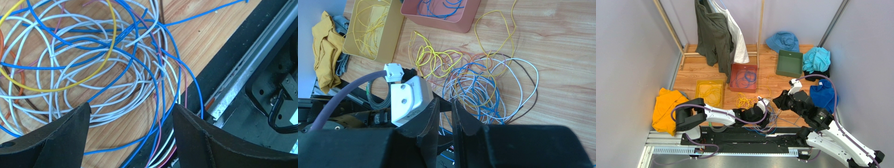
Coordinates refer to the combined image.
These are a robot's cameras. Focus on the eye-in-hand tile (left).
the black rail located at (250, 55) L/R:
right
fingertip plane to the black rail located at (250, 55) (cm):
9
